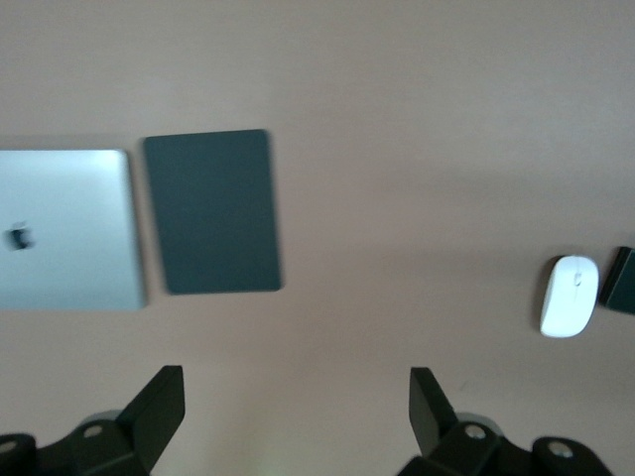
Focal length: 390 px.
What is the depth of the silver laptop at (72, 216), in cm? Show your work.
Physical span ≈ 21.0 cm
Edge pixels: (72, 151), (72, 308)
Span in the image = 308 − 151 = 157 px
Distance from the camera = focal length × physical span / span in the image = 390 × 21.0 / 157 = 52.2 cm
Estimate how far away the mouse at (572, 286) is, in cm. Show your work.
Physical span ≈ 11.1 cm
Edge pixels: (562, 337), (579, 255)
Span in the image = √((579 − 562)² + (337 − 255)²) = 84 px
Distance from the camera = focal length × physical span / span in the image = 390 × 11.1 / 84 = 51.5 cm
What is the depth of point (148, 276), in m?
0.511
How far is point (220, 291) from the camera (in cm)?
51.5
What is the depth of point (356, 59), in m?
0.444
